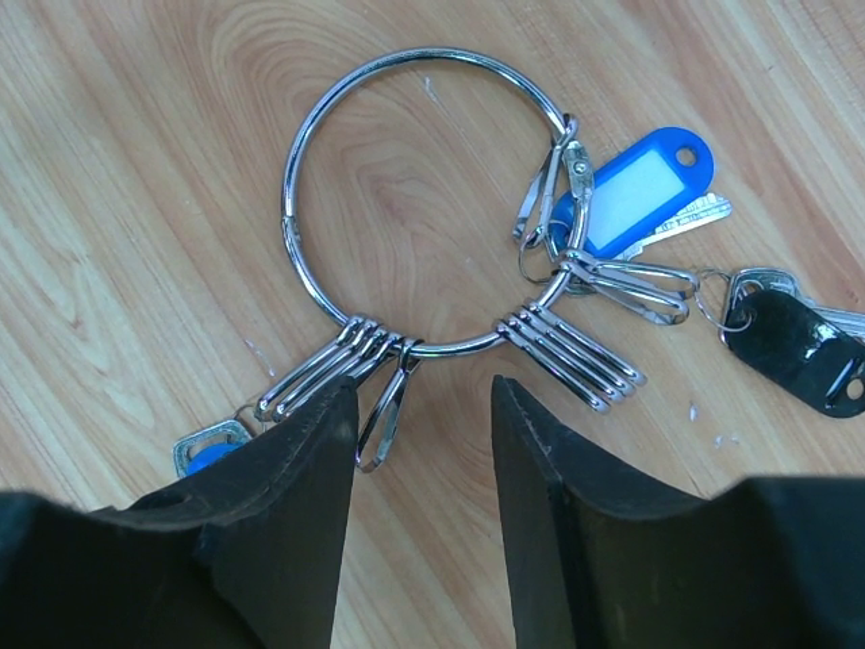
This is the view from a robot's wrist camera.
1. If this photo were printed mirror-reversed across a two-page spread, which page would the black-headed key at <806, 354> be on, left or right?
left
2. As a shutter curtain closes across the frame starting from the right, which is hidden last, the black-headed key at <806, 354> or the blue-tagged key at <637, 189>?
the blue-tagged key
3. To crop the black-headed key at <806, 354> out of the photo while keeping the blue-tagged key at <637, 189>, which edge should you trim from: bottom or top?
bottom
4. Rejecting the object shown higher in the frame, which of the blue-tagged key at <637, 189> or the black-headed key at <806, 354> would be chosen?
the black-headed key
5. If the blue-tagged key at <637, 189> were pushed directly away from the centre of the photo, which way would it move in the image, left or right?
right
